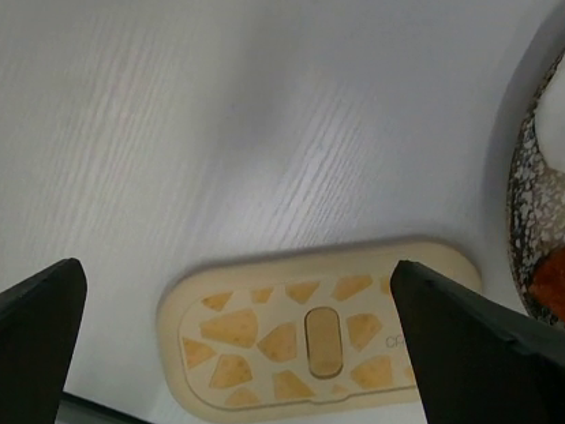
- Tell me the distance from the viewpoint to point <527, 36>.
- 27.6 centimeters.
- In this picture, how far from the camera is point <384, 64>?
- 27.4 centimeters.
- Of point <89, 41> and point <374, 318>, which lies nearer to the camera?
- Point <89, 41>.
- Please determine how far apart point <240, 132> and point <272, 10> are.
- 6.3 centimeters.
